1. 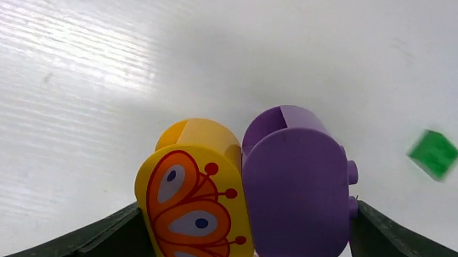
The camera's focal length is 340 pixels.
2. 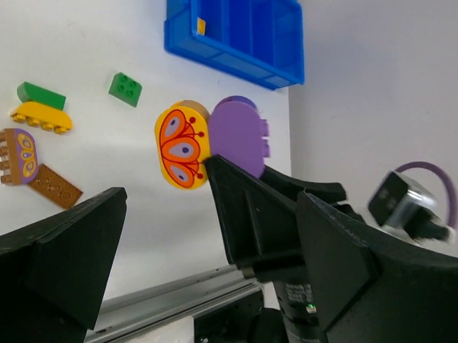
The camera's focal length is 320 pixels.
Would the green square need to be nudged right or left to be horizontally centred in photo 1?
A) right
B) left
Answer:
B) left
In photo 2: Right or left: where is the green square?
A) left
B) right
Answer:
A) left
